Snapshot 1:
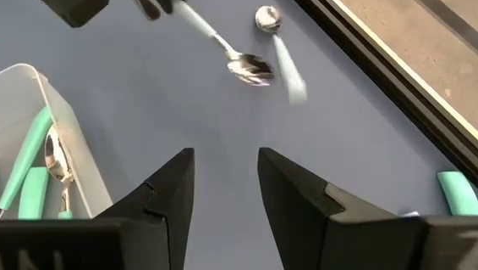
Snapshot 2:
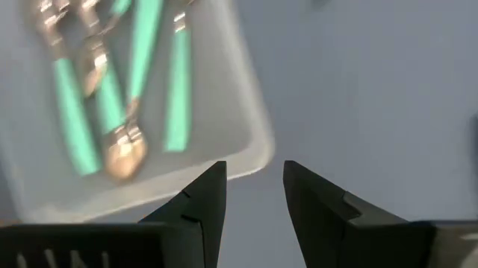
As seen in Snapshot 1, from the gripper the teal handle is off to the right.
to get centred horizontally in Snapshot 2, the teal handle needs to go right.
